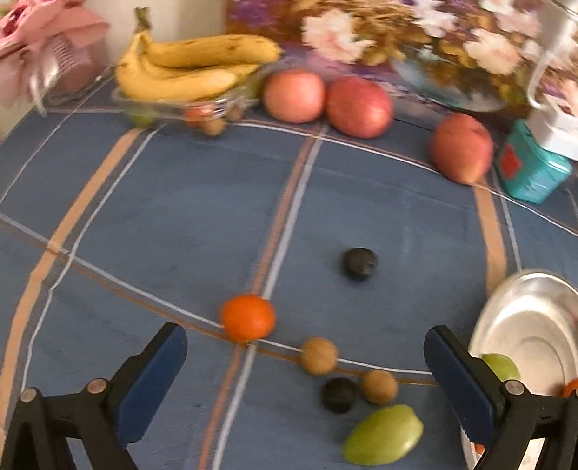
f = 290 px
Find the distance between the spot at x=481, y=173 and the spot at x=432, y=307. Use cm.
Looks like 17.0cm.
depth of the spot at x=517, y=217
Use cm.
Roughly 26.1cm.
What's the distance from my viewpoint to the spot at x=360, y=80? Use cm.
About 28.4cm.
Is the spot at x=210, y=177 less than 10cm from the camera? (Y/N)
N
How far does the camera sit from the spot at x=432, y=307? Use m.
The camera is 0.207m from the spot at x=432, y=307.
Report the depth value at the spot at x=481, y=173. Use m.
That's 0.260m.
